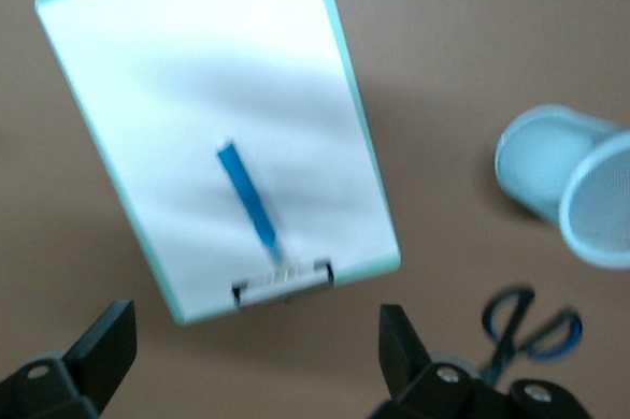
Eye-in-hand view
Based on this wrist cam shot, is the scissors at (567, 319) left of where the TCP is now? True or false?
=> false
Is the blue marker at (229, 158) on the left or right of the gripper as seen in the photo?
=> Left!
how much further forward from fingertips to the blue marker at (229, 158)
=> Around 18.9 centimeters to go.
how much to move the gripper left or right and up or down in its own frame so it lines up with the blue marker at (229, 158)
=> Shift 3.6 centimeters left and 4.2 centimeters up.
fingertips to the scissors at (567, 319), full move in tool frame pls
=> Go 28.2 centimeters right, 11.8 centimeters down and 21.9 centimeters forward.
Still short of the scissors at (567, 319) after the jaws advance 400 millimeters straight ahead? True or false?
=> false
